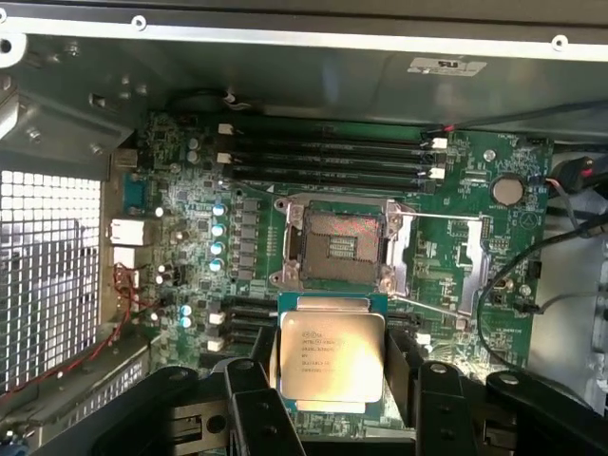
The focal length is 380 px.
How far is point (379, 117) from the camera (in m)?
0.263
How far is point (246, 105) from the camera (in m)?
0.261
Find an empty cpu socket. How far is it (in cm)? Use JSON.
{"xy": [336, 242], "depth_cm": 27.5}
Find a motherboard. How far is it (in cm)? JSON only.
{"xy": [190, 237], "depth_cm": 28.9}
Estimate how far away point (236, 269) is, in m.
0.287
